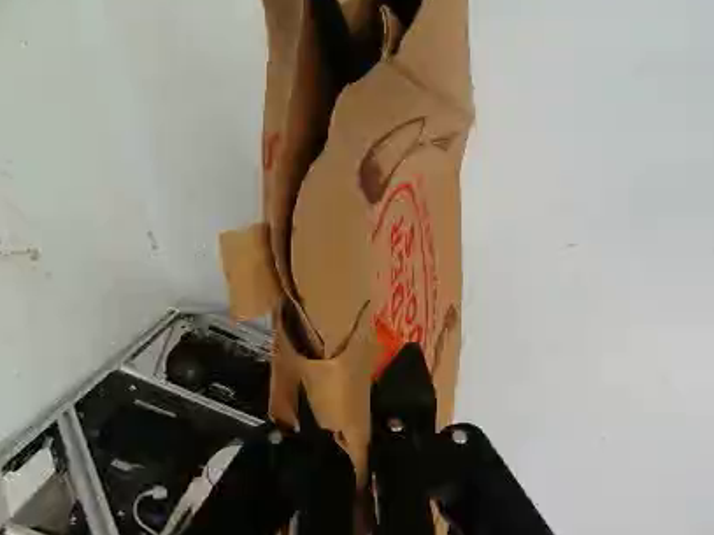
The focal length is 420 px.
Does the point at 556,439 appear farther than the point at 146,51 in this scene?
Yes

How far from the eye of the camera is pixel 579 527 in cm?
99.6

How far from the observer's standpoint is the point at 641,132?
76.3cm

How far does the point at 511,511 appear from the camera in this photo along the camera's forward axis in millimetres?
102

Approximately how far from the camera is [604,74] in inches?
29.02

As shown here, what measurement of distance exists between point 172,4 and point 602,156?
32.42 inches

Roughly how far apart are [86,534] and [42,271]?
25.86 inches

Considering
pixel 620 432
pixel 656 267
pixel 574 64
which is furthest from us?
pixel 620 432

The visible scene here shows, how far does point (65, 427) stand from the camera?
438 millimetres

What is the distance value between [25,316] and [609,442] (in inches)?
50.73

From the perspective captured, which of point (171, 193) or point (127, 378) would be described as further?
point (171, 193)

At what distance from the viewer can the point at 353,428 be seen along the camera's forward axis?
0.419 feet

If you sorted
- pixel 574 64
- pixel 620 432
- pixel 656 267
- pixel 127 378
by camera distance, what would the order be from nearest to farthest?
pixel 127 378
pixel 574 64
pixel 656 267
pixel 620 432

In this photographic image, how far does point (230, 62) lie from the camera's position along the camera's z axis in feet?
2.428

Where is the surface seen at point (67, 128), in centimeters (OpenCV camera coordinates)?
(-53.5, -25.7, 77.2)

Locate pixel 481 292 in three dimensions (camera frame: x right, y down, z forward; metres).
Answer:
(0.253, 0.049, 0.849)

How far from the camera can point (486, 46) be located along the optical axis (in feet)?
2.388

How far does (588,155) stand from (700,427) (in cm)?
68.2

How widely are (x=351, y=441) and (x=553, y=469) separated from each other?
1.032 meters

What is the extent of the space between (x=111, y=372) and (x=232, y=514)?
0.521 m

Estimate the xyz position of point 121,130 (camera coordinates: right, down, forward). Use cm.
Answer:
(-43.5, -25.4, 77.3)

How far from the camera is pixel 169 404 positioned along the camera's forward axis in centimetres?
55.0
